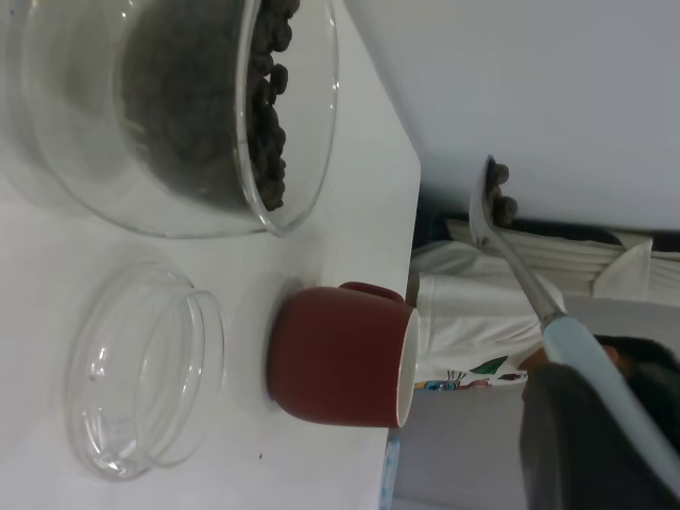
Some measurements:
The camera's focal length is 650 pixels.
Distance of the point at [141, 69] from the lens? Answer in inches.
Answer:
7.4 inches.
Does the gap between the lens and the point at [244, 269] exceed 8 inches? Answer yes or no.
Answer:
Yes.
Give me the range from the camera to the point at [544, 255]. Answer in inches.
Answer:
55.5 inches.
